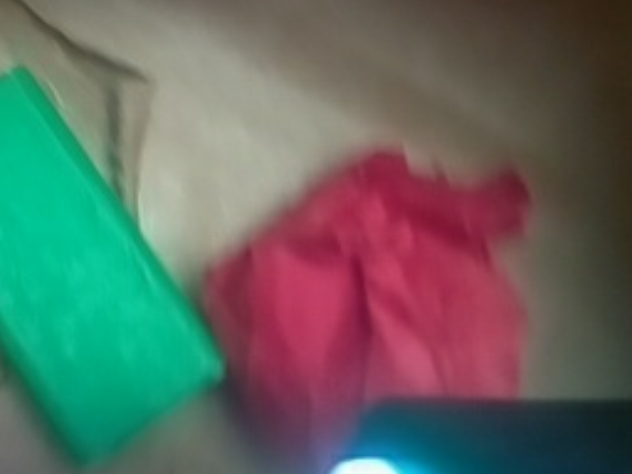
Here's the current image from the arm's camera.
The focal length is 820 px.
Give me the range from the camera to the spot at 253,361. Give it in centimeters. Roughly 14.2 cm.
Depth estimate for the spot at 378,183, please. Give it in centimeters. Roughly 15.2 cm.
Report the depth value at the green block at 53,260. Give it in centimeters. Roughly 13.1 cm.
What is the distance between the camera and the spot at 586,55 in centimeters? Roughly 16.1 cm.
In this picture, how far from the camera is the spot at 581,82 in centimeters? Roughly 16.3 cm.
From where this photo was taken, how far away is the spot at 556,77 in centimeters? Roughly 16.2 cm.
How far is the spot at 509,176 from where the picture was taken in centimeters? Roughly 16.4 cm.
